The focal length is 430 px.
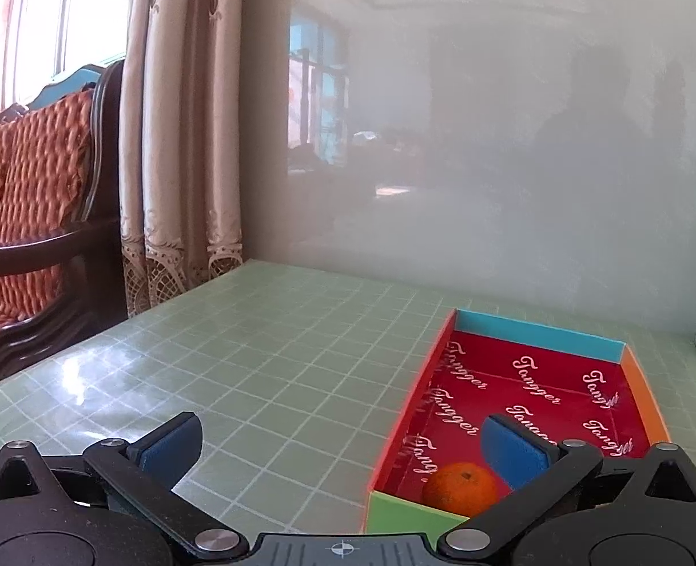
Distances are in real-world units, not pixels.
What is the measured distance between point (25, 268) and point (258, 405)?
0.501 metres

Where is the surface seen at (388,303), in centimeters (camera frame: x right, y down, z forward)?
(5.1, 2.5, 53.5)

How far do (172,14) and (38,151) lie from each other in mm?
493

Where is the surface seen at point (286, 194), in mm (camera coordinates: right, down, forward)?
(-102, -148, 698)

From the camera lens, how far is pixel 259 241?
742 mm

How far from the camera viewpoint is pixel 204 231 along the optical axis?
70.1cm

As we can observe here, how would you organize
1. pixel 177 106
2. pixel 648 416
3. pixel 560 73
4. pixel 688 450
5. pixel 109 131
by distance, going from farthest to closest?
pixel 109 131 > pixel 177 106 > pixel 560 73 > pixel 688 450 > pixel 648 416

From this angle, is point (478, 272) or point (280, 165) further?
point (280, 165)

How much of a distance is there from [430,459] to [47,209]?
2.805 feet

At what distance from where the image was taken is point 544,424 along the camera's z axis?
0.984 ft

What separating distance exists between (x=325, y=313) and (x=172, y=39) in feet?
1.612

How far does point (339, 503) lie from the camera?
225mm

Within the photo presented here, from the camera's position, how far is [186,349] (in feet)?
1.271

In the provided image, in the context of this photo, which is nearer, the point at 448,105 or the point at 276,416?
the point at 276,416

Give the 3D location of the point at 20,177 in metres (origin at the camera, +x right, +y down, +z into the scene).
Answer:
(-0.792, -0.275, 0.793)

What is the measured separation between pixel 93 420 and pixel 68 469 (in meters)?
0.239

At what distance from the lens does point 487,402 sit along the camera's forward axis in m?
0.330

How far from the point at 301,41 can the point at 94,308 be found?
1.966 ft

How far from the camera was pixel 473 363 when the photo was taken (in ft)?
1.232

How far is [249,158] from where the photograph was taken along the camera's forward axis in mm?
709

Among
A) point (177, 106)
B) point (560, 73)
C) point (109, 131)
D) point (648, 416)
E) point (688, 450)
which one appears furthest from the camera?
point (109, 131)

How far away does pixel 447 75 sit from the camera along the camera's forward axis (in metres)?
0.546

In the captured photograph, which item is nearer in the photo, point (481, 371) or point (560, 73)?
point (481, 371)
